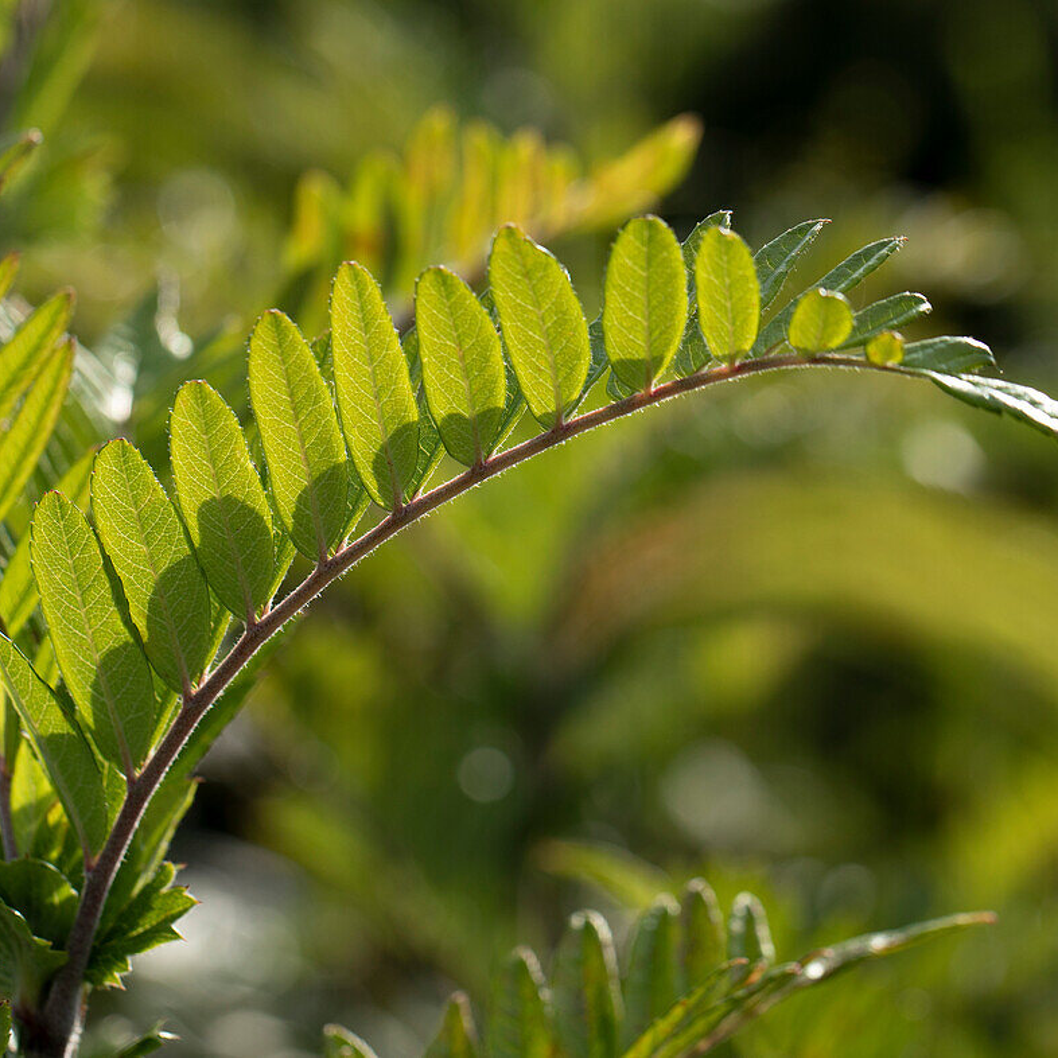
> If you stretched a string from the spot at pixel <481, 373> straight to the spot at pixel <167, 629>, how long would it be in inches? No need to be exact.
1 inch
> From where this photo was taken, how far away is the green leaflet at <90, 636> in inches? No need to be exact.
6 inches
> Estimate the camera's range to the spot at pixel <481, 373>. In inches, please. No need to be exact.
6 inches
